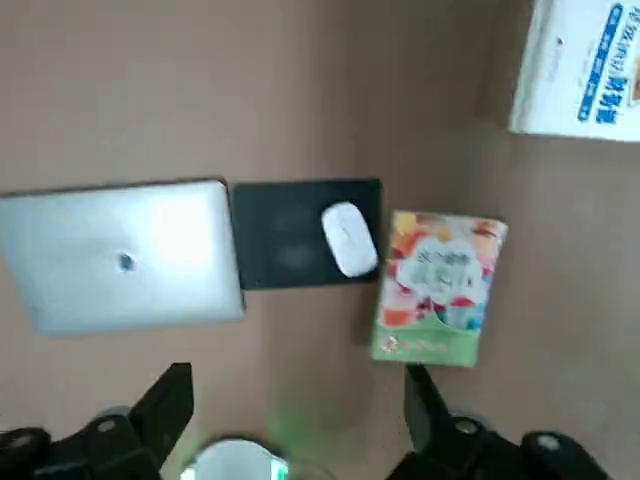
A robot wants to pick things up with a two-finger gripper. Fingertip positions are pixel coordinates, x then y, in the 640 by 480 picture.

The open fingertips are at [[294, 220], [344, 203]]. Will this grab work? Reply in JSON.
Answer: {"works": false, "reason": "finger_hits_object"}

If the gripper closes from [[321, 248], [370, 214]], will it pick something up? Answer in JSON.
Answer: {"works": true}

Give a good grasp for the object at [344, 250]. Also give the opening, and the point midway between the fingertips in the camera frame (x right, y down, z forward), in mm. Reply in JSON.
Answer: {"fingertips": [[324, 248], [373, 228]], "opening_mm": 78, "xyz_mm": [39, -10, 566]}

